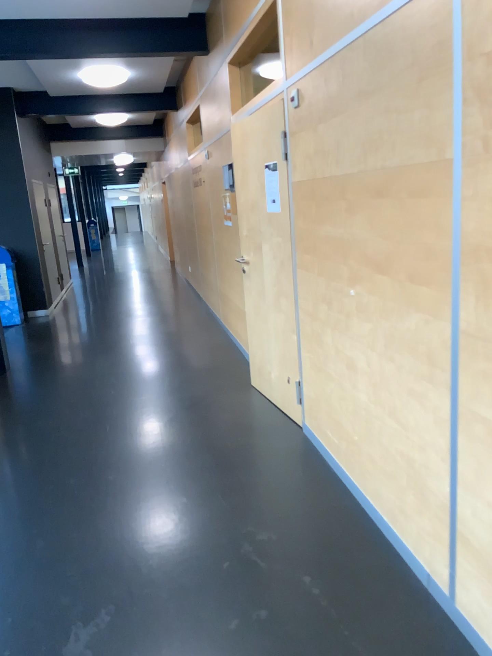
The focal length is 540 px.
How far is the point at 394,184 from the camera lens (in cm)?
192

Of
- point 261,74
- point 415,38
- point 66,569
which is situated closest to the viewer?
point 415,38

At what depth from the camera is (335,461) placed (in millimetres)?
2965

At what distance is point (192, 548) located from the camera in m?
2.38

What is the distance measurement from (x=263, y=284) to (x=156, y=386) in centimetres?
134

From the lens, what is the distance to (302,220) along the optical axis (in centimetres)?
301

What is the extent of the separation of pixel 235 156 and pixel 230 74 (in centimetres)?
112

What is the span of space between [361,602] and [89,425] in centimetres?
240

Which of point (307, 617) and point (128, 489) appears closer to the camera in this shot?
point (307, 617)

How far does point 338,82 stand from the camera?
2.30 metres

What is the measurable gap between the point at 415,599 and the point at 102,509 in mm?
1546

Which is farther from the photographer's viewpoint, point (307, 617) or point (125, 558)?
point (125, 558)

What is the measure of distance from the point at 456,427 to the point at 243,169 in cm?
254

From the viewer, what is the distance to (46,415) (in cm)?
409

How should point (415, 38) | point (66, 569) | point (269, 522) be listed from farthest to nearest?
point (269, 522) > point (66, 569) > point (415, 38)

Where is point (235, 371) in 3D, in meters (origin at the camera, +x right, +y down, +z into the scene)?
(-0.08, 0.45, 4.76)

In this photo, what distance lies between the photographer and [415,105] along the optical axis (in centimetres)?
173

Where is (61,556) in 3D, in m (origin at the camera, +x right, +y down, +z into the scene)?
(-0.81, 1.04, 2.40)

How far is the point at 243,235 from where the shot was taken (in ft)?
12.9

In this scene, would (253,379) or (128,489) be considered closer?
(128,489)

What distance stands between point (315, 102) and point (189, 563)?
2166 millimetres

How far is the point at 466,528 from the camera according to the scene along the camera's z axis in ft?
5.73

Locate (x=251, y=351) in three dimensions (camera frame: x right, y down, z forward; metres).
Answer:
(0.05, 0.24, 4.28)
